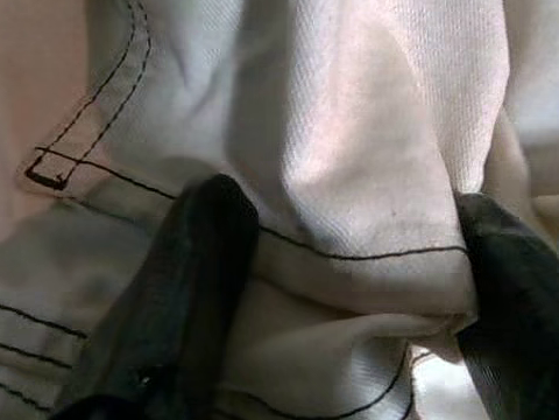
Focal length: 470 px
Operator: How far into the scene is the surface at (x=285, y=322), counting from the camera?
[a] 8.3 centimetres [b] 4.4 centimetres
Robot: a
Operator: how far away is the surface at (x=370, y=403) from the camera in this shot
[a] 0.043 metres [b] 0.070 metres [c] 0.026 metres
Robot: b
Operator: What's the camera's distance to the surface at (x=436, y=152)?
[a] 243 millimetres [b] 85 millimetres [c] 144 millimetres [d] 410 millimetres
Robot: b
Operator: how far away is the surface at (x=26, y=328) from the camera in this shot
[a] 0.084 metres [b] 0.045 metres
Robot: a
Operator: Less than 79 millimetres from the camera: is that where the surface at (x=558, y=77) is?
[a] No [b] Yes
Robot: a
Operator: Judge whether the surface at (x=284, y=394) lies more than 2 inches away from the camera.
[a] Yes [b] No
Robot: a
